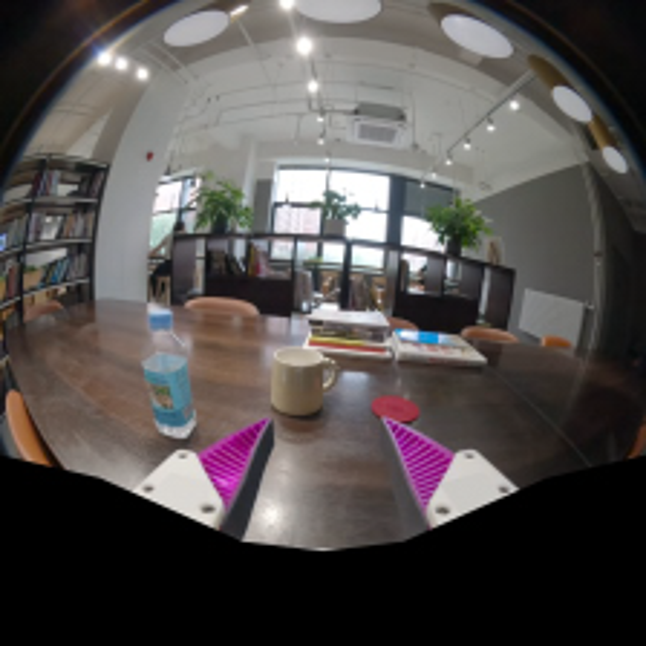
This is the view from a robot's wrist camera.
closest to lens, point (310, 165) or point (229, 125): point (229, 125)
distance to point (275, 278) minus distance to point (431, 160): -3.1 metres
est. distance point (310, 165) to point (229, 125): 2.4 metres
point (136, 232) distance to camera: 2.3 metres
